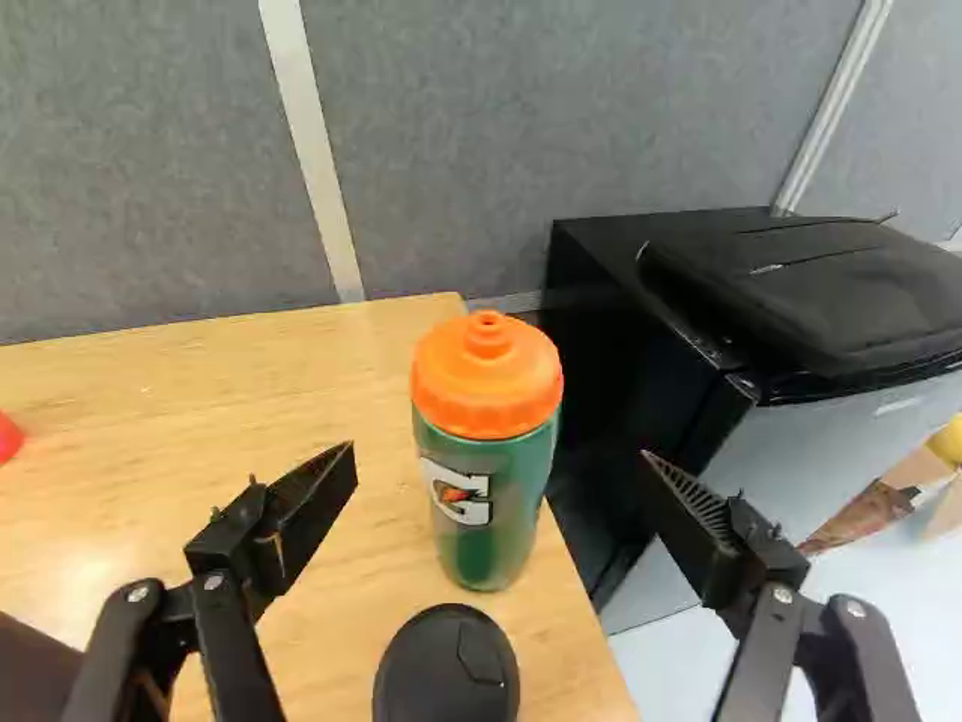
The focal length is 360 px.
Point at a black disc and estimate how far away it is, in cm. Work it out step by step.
Location: (448, 670)
Opposite edges: (381, 662), (516, 662)
Size in pixels = 516 - 381 = 135 px
True size ~ 8.5 cm
Distance = focal length * true size / size in pixels = 360 * 8.5 / 135 = 22.7 cm
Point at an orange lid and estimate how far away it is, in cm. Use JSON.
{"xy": [489, 376], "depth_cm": 13.4}
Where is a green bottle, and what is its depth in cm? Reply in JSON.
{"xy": [489, 519], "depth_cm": 17.6}
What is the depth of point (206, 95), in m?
0.37
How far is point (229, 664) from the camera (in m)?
0.08
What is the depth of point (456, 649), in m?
0.23
